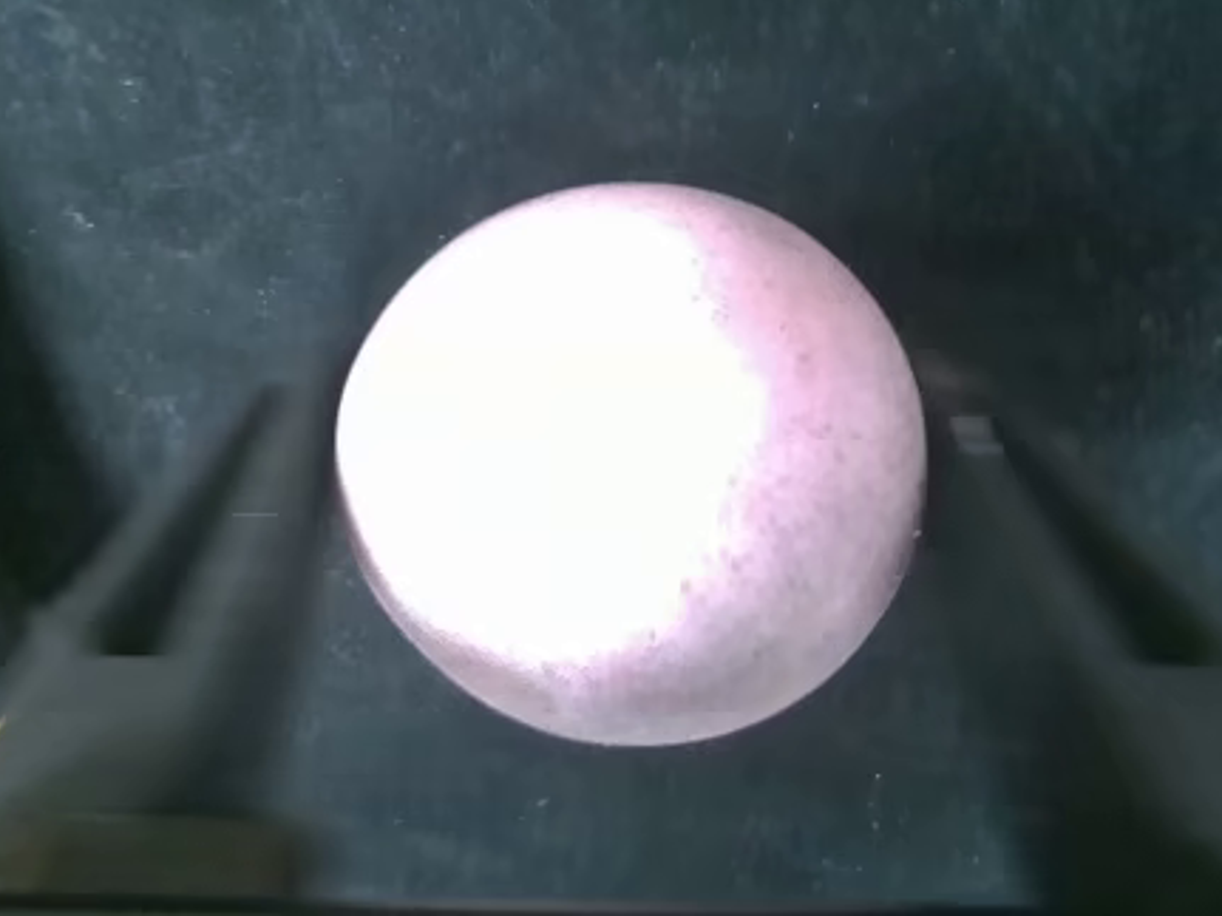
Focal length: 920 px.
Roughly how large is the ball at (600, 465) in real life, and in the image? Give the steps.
Real span ≈ 6.0 cm
Endpoints: (338, 465), (922, 465)
Span in the image = 922 - 338 = 584 px
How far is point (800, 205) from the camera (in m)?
0.114
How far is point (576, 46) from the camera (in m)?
0.105
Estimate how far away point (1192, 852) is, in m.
0.066
